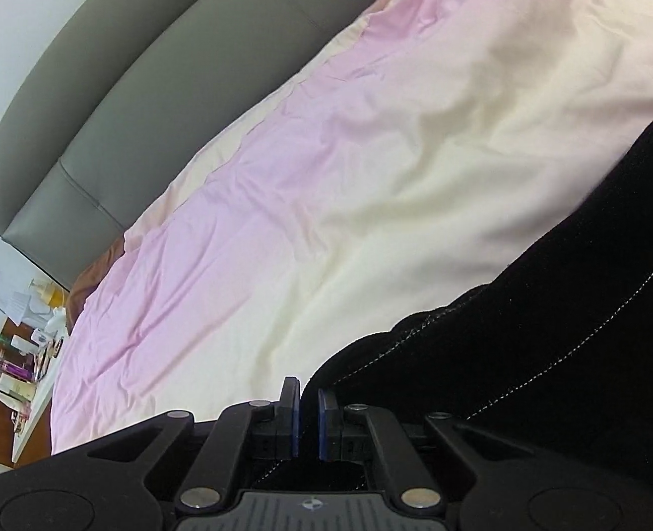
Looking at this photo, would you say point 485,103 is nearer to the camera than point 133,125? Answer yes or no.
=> yes
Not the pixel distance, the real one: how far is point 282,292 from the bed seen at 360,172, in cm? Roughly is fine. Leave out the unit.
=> 12
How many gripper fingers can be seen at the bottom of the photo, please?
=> Two fingers
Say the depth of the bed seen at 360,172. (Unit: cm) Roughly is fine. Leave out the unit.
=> 30
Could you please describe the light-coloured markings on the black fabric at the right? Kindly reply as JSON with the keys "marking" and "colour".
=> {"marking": "lines of stitching", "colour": "white"}
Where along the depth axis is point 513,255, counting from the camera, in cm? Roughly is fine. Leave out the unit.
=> 20
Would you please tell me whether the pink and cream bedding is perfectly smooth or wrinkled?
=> The bedding is wrinkled, with soft creases across it.
